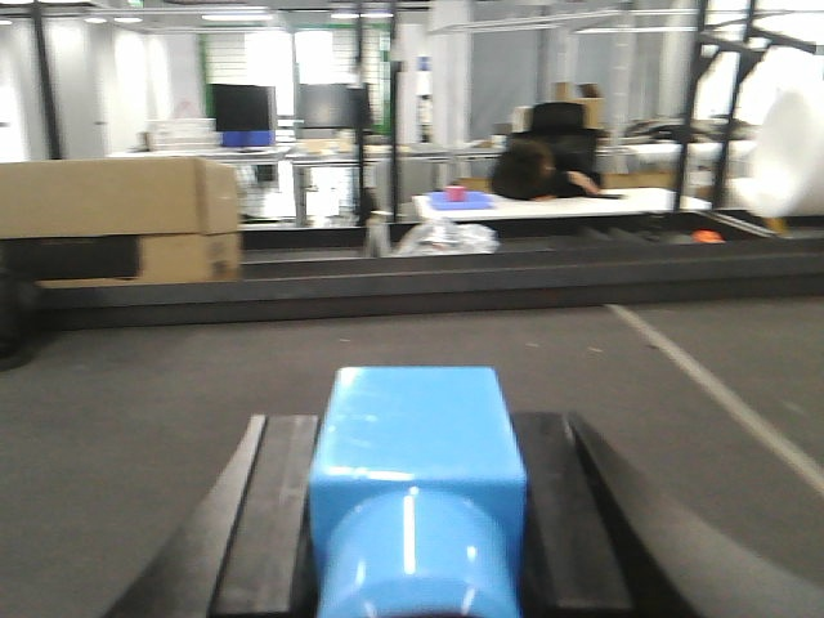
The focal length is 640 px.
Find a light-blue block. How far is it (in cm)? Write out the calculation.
Pixel: (419, 477)
Endpoints: (309, 492), (525, 492)
Span in the image = 525 − 309 = 216 px
Physical span ≈ 2.8 cm
Distance = focal length × physical span ÷ span in the image = 640 × 2.8 ÷ 216 = 8.3 cm
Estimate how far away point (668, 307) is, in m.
1.12
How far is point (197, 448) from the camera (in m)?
0.72
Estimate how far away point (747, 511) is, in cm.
60.3
